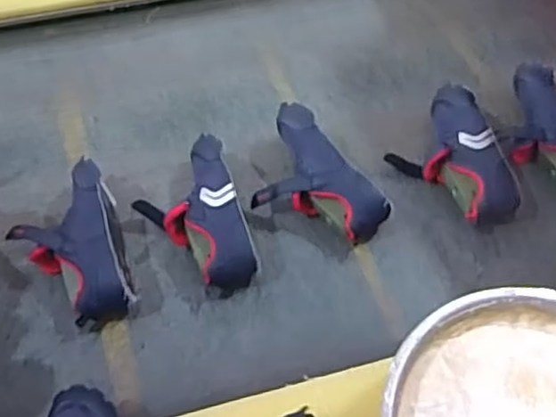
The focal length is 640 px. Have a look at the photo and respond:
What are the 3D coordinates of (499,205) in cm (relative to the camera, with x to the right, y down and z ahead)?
(32.1, -0.5, 94.5)

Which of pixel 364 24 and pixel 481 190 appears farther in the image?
pixel 364 24

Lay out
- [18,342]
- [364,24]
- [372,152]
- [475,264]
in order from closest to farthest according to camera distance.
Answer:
[18,342], [475,264], [372,152], [364,24]

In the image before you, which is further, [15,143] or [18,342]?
[15,143]

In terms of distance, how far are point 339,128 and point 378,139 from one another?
0.066m

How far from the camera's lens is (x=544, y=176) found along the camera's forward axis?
3.325 feet

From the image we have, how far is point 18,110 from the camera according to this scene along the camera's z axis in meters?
1.032

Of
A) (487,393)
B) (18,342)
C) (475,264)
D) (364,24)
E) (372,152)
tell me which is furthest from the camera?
(364,24)

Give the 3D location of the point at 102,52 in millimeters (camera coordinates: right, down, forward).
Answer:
(-312, -279, 1123)

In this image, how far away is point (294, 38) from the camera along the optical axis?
3.835 ft

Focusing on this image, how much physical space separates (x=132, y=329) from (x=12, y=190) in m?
0.298

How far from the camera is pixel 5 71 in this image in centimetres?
109.7

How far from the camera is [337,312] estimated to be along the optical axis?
860 millimetres

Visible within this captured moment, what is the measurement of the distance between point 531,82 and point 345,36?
33.9 centimetres

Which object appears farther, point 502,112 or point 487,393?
point 502,112

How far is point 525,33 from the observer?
1224 mm

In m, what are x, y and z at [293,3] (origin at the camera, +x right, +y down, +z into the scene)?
(0.030, -0.395, 1.230)

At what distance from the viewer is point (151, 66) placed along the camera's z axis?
1101 mm

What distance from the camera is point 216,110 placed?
1.052 m

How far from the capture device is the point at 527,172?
1022mm

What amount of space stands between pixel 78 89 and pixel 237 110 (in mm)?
273

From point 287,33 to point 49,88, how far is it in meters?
0.436

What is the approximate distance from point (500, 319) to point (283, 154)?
41.9 centimetres
